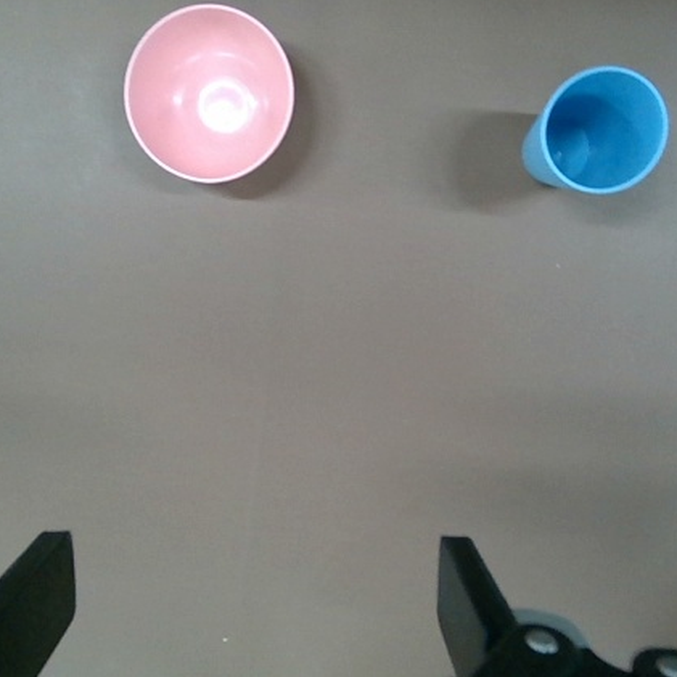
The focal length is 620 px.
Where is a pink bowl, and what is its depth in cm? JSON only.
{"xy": [208, 82], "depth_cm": 52.6}
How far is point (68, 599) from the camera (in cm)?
14.5
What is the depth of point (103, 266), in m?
0.57
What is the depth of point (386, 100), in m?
0.53
